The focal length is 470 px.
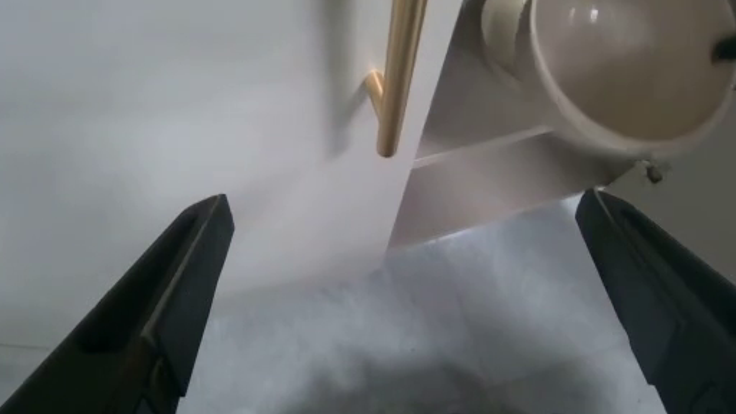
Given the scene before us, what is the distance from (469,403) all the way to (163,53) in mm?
720

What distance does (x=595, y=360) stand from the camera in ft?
2.558

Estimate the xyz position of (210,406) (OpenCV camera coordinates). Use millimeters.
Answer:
(-243, 308, 716)

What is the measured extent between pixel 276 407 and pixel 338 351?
0.419 ft

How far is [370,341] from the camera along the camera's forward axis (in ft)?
2.512

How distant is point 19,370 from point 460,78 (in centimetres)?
55.1

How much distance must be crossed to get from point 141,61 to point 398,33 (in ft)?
0.320

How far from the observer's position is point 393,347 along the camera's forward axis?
0.766m

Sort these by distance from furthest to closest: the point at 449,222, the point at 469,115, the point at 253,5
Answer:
1. the point at 449,222
2. the point at 469,115
3. the point at 253,5

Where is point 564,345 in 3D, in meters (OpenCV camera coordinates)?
(0.333, 0.235, 0.785)

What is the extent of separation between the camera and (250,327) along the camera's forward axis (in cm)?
75.6

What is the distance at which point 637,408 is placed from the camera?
0.757m

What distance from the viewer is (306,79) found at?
0.726 feet

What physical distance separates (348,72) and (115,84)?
0.326 ft

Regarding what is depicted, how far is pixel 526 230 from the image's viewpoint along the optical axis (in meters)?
0.848

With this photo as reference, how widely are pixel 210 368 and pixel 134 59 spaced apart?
2.144 feet

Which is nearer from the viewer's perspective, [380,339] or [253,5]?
[253,5]

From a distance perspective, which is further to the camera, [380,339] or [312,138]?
[380,339]

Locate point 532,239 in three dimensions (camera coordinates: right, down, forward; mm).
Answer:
(296, 58, 843)

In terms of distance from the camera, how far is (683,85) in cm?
34.3

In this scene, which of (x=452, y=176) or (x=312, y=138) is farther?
(x=452, y=176)

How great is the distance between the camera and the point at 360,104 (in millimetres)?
259

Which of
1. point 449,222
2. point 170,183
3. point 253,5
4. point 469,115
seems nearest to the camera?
point 253,5
